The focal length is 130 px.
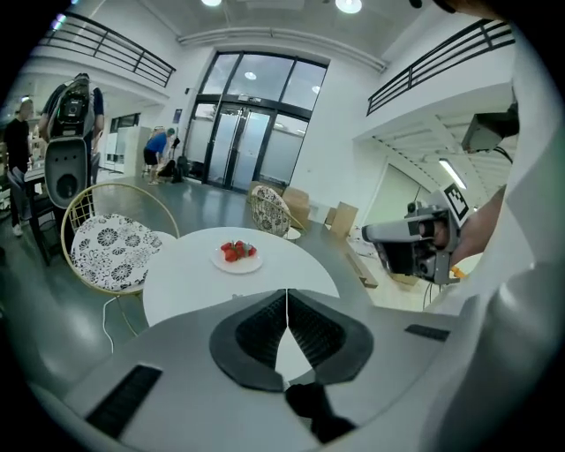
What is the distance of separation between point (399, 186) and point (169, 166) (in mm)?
6880

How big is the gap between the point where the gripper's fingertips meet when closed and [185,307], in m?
0.222

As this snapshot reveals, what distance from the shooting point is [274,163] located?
351.4 cm

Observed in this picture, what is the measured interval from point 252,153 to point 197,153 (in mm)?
1832

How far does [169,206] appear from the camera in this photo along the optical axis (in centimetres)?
201.0

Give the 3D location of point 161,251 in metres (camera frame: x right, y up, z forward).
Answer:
(-0.319, -0.071, 0.273)

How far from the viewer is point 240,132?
3.250 m

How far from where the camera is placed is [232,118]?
310.0 centimetres

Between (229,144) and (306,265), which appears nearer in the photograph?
(306,265)

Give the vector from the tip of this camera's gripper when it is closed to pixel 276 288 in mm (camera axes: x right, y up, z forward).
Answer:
(-25, -102, 194)

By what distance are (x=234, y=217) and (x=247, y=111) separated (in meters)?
3.107

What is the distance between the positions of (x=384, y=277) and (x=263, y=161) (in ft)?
13.677

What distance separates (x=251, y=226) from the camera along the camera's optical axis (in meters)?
2.409

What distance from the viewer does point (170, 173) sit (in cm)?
297.7

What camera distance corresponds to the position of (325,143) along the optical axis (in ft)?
9.969

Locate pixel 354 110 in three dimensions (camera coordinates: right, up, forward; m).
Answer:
(1.866, 3.010, 2.628)

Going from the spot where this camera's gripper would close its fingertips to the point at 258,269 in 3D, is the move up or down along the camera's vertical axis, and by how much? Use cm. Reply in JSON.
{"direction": "down", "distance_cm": 7.0}

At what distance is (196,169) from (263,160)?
2205 mm

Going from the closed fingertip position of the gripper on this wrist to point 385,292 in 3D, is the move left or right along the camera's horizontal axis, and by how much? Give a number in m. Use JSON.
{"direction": "right", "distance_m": 1.805}

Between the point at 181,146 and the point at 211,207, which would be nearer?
the point at 211,207

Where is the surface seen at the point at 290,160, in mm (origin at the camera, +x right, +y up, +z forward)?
(195, 1779, 3467)

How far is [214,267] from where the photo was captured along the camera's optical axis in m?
0.299

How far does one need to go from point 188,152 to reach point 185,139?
1.393 ft

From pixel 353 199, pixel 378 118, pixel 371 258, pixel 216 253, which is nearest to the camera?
pixel 216 253

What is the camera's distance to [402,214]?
359.7 cm

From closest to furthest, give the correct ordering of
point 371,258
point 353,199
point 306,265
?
1. point 306,265
2. point 371,258
3. point 353,199
